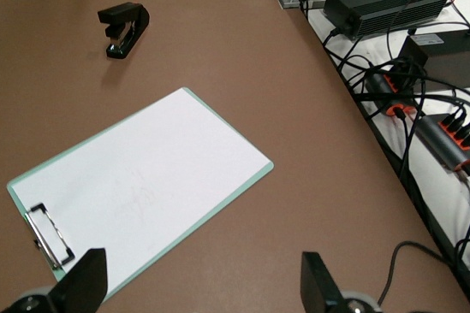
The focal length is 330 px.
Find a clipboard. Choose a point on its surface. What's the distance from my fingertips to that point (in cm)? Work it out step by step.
Where the fingertips would meet: pixel (207, 258), depth ≈ 16.4 cm
Clipboard: pixel (130, 191), depth ≈ 45.2 cm
Forward = object depth − fingertip depth = 45.2 − 16.4 = 28.8 cm
Right of the fingertips ≈ -12.3 cm
Down from the fingertips ≈ 1.3 cm
Distance = √(forward² + right² + down²) = √(28.8² + (-12.3)² + 1.3²) = 31.3 cm
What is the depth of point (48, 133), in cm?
51.2
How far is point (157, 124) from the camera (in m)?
0.530
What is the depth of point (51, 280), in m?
0.379
